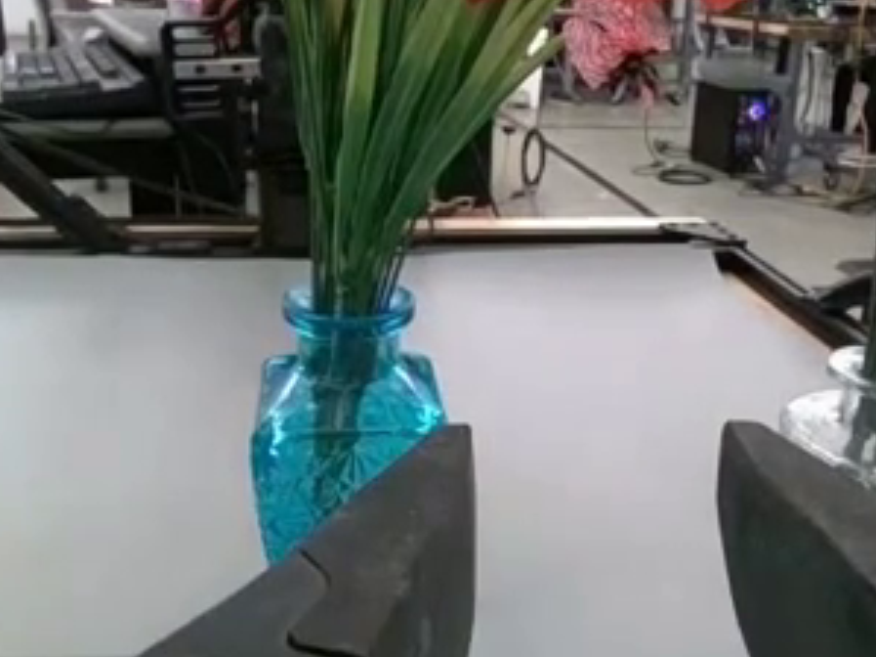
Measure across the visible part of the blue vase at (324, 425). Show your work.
True size ≈ 6.7 cm
Edges: (255, 427), (445, 422)
Apparent size = √((445 − 255)² + (427 − 422)²) = 190 px
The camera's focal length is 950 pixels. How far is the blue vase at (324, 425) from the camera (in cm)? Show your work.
Depth = focal length × true size / apparent size = 950 × 6.7 / 190 = 33.5 cm
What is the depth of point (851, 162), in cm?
513.0
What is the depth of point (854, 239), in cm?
408.7
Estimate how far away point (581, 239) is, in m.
0.85
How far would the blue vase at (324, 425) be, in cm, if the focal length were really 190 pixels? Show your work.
Depth = focal length × true size / apparent size = 190 × 6.7 / 190 = 6.7 cm
